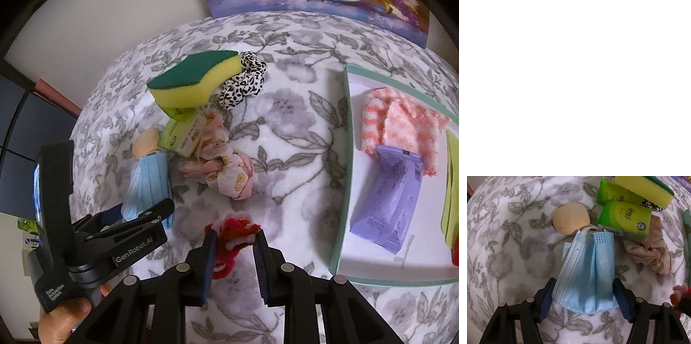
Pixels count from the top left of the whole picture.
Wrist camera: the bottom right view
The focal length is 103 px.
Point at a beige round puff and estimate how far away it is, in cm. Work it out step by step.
Position in the image: (571, 218)
Opposite edges: (554, 227), (587, 210)
Size in pixels = √((587 - 554)² + (227 - 210)²) = 37 px
Actual size ≈ 4.8 cm
Distance from the camera = focal length × actual size / size in pixels = 103 × 4.8 / 37 = 13.4 cm
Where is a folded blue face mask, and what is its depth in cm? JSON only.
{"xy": [589, 272], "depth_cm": 10.1}
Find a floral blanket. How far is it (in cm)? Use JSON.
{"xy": [517, 255], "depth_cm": 12.5}
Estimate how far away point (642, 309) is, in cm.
6.0
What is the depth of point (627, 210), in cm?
11.2
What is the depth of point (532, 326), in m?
0.047
